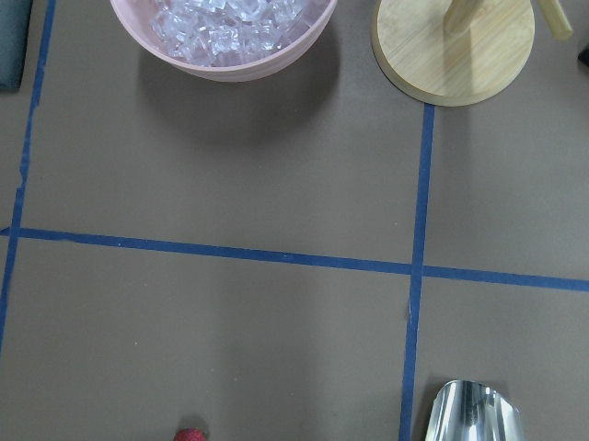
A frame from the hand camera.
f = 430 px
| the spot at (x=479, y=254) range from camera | 39 cm. |
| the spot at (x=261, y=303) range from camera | 40 cm. |
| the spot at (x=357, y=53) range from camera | 42 cm. |
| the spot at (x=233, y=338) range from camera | 40 cm. |
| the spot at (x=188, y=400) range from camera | 40 cm. |
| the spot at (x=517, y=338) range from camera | 38 cm. |
